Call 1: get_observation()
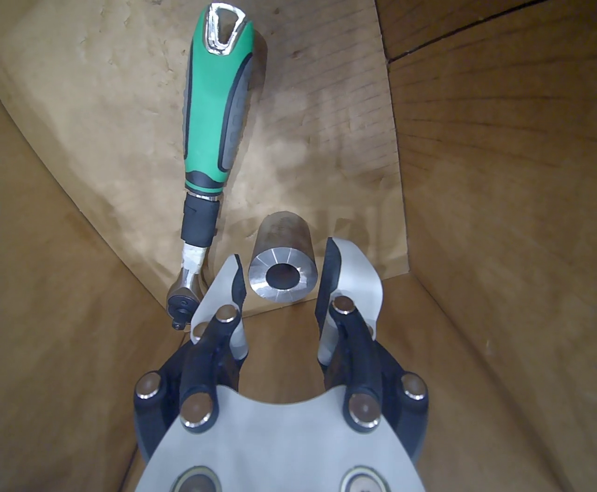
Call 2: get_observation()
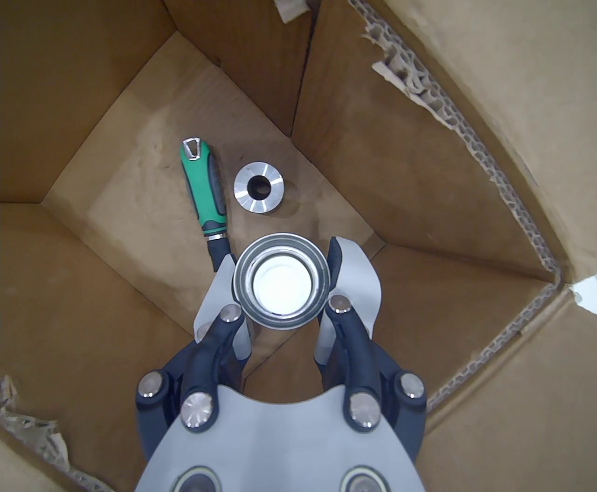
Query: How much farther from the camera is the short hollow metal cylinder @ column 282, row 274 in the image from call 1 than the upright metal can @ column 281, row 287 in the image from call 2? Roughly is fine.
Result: 4 centimetres
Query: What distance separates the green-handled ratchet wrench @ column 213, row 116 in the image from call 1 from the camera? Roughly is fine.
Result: 11 centimetres
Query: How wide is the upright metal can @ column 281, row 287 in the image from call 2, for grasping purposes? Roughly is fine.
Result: 4 centimetres
